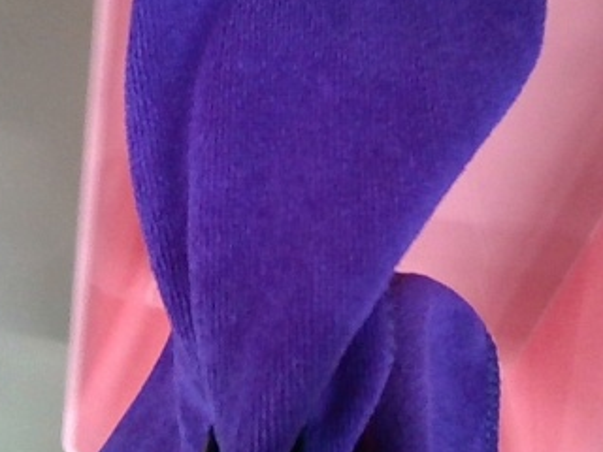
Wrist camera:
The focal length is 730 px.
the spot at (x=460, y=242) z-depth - 0.37 m.
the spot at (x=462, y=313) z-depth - 0.19 m.
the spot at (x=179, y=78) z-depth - 0.16 m.
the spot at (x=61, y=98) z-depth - 0.34 m.
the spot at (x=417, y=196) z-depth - 0.15 m.
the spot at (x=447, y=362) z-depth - 0.18 m.
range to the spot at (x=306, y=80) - 0.15 m.
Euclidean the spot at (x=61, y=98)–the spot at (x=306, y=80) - 0.22 m.
